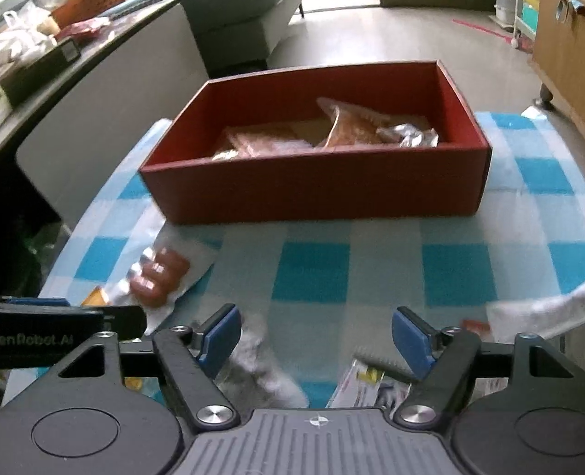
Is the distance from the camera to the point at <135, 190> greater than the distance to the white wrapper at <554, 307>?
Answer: Yes
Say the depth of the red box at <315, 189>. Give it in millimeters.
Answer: It's 260 mm away.
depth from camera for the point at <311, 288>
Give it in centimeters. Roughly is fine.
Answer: It's roughly 25 cm from the lens.
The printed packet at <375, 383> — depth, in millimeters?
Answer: It's about 184 mm away.
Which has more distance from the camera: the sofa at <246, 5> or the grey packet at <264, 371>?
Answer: The sofa is the farther one.
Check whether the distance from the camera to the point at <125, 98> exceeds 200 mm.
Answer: Yes
